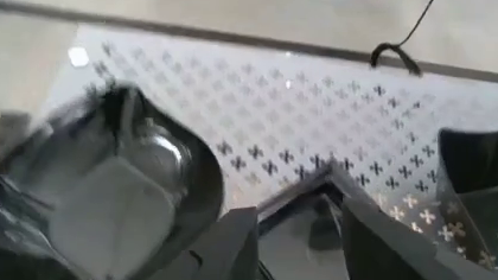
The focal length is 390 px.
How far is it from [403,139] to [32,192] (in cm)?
18.4

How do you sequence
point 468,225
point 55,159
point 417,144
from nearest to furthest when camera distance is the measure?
point 55,159 < point 468,225 < point 417,144

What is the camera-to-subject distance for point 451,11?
6.682ft

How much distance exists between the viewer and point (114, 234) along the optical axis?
14.9 cm

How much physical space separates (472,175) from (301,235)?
9.7cm

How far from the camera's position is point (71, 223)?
5.93 inches

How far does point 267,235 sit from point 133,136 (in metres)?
0.072

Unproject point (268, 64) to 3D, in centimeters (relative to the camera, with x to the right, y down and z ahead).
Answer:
(1.2, -4.5, 23.1)

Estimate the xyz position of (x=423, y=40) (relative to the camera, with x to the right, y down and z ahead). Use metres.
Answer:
(0.861, -0.487, 1.861)

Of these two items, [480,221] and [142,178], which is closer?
[142,178]

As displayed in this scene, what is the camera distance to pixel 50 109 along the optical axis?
193 mm

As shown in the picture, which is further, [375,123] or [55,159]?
[375,123]

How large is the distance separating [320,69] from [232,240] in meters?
0.174

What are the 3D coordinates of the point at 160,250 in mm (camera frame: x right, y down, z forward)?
(-33, 41, 142)

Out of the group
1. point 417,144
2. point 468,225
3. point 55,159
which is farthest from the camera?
point 417,144

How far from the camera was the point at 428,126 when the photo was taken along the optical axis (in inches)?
8.71

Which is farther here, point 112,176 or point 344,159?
point 344,159

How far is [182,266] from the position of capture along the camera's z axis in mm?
68

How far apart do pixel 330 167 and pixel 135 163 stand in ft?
0.286

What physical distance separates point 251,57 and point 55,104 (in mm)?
110

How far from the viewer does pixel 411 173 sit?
20.2 cm

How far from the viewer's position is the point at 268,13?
5.967ft

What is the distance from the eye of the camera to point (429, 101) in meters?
0.232
